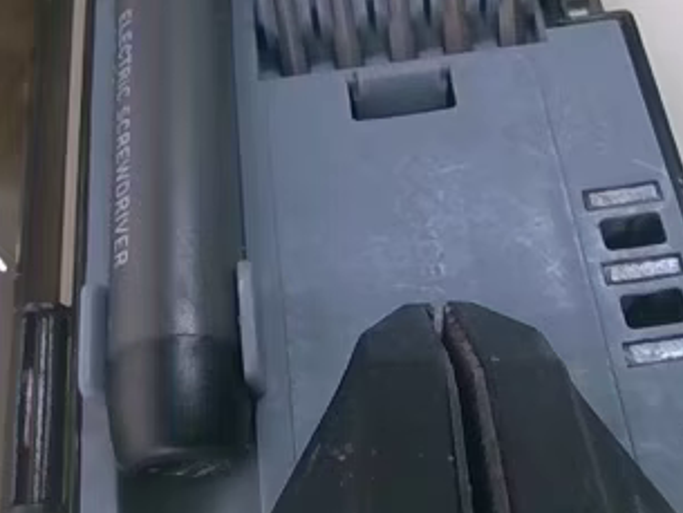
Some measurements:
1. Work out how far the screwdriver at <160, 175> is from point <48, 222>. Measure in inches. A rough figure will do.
1 inch
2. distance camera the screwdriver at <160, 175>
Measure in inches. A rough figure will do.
4 inches
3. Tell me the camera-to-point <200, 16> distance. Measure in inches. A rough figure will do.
5 inches
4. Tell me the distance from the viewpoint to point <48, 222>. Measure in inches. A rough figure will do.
5 inches
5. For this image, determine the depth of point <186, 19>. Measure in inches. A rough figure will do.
5 inches
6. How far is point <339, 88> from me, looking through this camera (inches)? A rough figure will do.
5 inches
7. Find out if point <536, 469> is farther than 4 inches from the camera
No
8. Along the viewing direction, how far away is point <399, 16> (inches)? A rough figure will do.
5 inches
